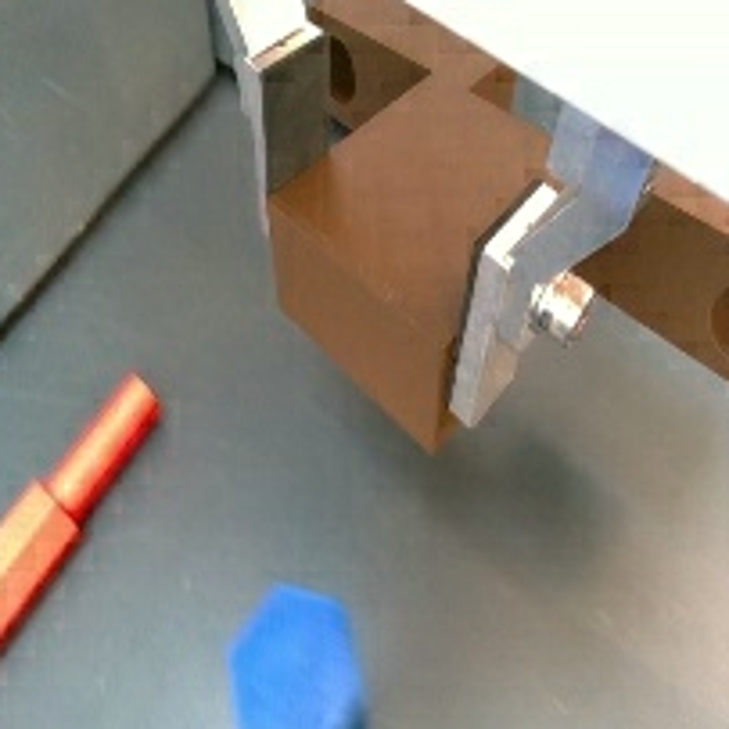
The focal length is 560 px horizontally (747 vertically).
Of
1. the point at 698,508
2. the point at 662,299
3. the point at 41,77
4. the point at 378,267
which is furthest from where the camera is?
the point at 41,77

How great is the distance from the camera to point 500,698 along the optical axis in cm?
17.8

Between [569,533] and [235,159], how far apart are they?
21.1 cm

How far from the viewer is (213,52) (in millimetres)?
324

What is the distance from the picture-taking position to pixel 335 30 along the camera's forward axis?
0.224 meters

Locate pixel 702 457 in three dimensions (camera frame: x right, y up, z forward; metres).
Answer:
(0.127, -0.027, 0.215)

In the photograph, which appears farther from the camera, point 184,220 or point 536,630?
point 184,220

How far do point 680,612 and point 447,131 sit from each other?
142 millimetres

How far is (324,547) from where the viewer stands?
0.663ft

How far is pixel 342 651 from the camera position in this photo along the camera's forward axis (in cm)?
8.9

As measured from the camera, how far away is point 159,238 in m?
0.273

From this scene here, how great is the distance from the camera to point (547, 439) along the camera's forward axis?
0.219 metres

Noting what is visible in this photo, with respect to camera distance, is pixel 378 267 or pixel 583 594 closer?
pixel 378 267

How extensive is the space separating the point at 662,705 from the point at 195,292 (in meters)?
0.217

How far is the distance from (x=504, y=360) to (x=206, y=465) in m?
0.131

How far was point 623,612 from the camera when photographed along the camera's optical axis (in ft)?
0.623

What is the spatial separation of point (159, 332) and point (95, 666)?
4.28 inches

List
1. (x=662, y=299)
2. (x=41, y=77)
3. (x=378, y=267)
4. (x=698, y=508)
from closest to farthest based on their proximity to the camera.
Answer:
(x=378, y=267) < (x=662, y=299) < (x=698, y=508) < (x=41, y=77)

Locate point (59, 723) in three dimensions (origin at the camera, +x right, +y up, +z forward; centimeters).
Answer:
(-10.1, -8.9, 17.7)

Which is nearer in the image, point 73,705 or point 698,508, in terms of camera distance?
point 73,705

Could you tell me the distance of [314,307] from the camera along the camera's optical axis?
0.161 m

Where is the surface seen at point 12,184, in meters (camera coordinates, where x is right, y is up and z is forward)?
(-0.159, 0.061, 0.249)

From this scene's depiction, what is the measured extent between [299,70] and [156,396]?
5.00 inches
